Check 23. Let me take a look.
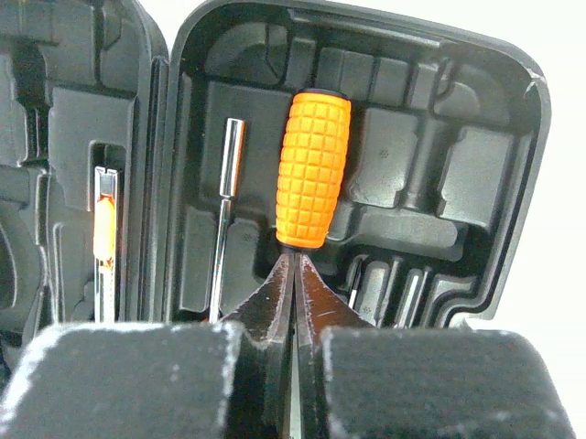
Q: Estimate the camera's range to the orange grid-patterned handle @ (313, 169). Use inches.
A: 5.9 inches
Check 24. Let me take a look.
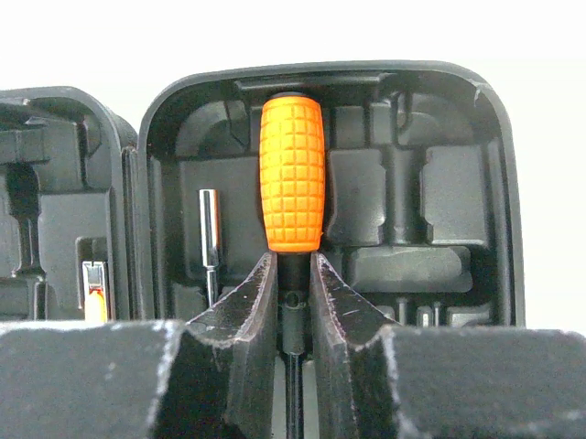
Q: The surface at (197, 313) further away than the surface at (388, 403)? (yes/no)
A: yes
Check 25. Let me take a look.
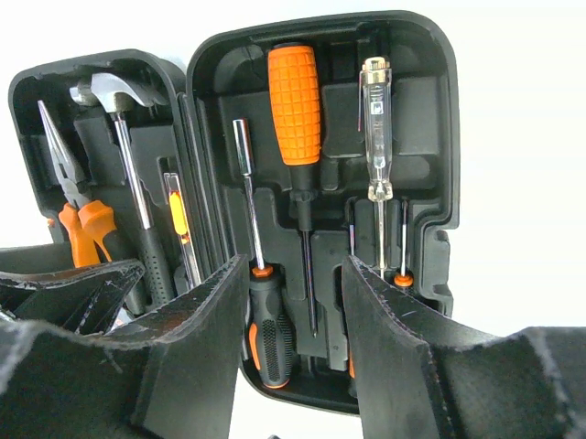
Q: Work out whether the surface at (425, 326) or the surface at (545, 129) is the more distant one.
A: the surface at (545, 129)
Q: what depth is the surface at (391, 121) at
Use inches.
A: 7.3 inches
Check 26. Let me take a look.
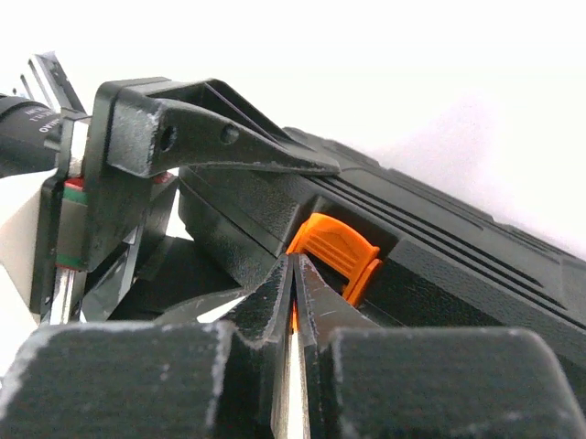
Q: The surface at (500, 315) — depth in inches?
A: 5.3 inches
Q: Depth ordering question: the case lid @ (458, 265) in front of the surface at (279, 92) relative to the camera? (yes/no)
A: yes
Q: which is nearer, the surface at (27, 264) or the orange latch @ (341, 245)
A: the surface at (27, 264)
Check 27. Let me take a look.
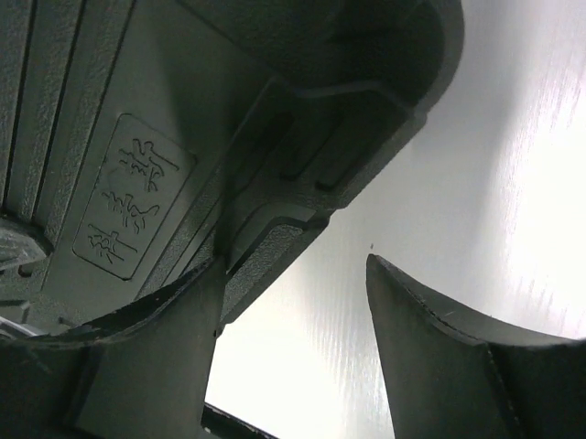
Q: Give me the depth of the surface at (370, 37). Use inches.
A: 3.8 inches
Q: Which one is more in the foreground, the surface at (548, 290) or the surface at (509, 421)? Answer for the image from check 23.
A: the surface at (509, 421)
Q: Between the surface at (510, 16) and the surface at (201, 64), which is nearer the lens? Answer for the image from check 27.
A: the surface at (201, 64)
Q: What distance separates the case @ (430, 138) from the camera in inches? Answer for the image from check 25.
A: 7.2 inches
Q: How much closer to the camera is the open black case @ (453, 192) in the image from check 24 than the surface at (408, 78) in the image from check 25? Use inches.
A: 1.0 inches
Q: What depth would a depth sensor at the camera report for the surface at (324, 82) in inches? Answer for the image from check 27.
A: 4.1 inches
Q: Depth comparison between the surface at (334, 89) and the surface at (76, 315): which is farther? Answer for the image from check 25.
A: the surface at (76, 315)
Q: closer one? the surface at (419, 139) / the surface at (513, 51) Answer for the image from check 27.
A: the surface at (513, 51)
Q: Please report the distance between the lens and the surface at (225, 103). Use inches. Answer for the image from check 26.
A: 6.4 inches
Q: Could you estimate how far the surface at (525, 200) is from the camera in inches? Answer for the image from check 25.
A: 7.7 inches
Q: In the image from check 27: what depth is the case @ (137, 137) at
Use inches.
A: 5.0 inches
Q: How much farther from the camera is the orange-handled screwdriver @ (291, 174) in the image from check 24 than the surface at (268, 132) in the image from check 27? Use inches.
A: 1.3 inches
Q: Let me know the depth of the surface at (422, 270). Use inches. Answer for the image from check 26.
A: 5.6 inches
